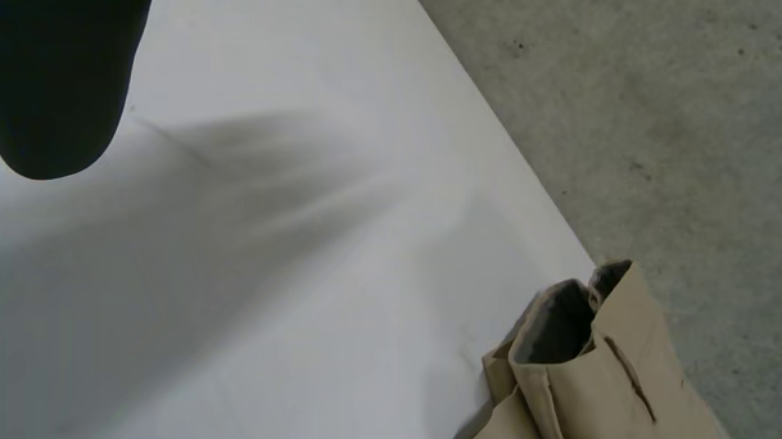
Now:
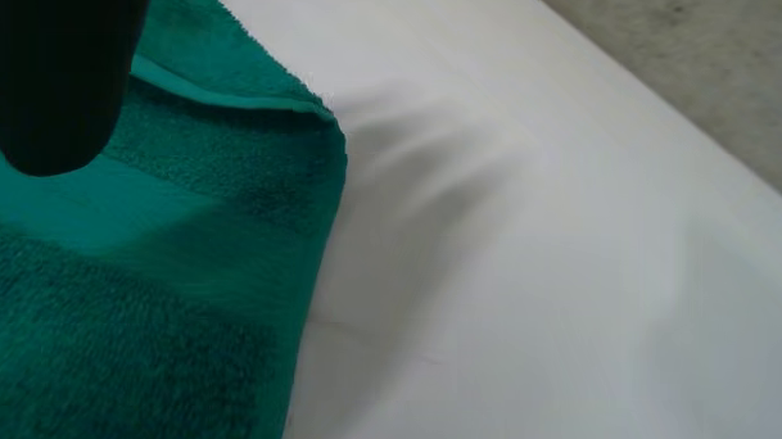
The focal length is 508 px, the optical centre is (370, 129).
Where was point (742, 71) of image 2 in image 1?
[551, 104]
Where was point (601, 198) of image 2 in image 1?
[419, 157]
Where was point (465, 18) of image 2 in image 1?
[357, 1]
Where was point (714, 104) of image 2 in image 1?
[528, 125]
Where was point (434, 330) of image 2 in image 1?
[275, 191]
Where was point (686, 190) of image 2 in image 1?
[485, 175]
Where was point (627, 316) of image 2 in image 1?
[410, 229]
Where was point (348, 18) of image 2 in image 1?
out of view
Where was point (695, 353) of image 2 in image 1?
[448, 264]
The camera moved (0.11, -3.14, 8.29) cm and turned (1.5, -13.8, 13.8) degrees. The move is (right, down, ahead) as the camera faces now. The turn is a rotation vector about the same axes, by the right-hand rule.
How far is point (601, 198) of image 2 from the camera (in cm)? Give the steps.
Match in image 1: (419, 157)
Lens distortion: small
With the camera's turn undone = (419, 157) rotated by (-1.5, 13.8, -13.8) degrees = (554, 144)
Shift in y = 144 - 198 = -54 px
Pixels from centre = 144 - 129 = 15 px
Depth = (focal length · move down - pixels from centre · move ahead) / shift = (508 · (-3.14) - 15 · 8.29) / (-54) = (-1595.12 - 124.35) / (-54) = -1719.47 / (-54) = 31.8 cm
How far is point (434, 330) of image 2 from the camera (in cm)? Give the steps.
Match in image 1: (275, 191)
Lens distortion: small
With the camera's turn undone = (275, 191) rotated by (-1.5, 13.8, -13.8) degrees = (416, 210)
Shift in y = 210 - 330 = -120 px
Pixels from centre = 210 - 129 = 81 px
Depth = (focal length · move down - pixels from centre · move ahead) / shift = (508 · (-3.14) - 81 · 8.29) / (-120) = (-1595.12 - 671.49) / (-120) = -2266.61 / (-120) = 18.9 cm
